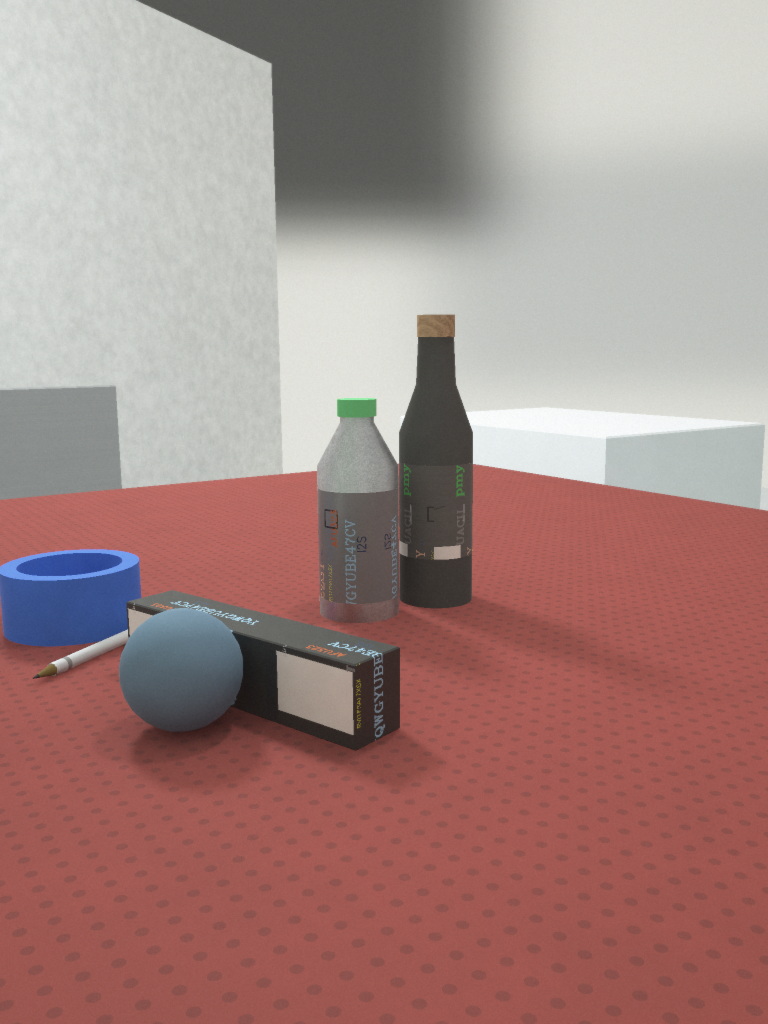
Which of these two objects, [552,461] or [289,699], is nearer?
[289,699]

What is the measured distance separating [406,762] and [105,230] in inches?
175.31

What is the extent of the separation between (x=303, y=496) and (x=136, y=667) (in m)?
0.826

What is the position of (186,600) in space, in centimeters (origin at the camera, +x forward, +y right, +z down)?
(59.3, -12.7, 5.7)

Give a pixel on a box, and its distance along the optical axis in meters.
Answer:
[301,671], 0.497 meters

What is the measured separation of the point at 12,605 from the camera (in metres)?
0.657

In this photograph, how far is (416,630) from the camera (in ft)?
2.240

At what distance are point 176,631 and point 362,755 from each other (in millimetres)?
116

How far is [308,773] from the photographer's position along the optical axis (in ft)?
1.494

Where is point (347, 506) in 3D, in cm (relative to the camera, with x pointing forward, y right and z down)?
(68.7, -2.7, -0.4)

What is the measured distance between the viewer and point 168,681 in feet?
1.553

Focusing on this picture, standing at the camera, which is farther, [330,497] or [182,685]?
[330,497]

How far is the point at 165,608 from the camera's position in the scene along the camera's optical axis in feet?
1.888

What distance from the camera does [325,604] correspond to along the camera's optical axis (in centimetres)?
71.4

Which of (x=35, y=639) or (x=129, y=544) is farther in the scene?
(x=129, y=544)

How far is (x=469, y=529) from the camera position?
744mm

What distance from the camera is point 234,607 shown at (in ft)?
1.891

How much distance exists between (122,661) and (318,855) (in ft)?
0.551
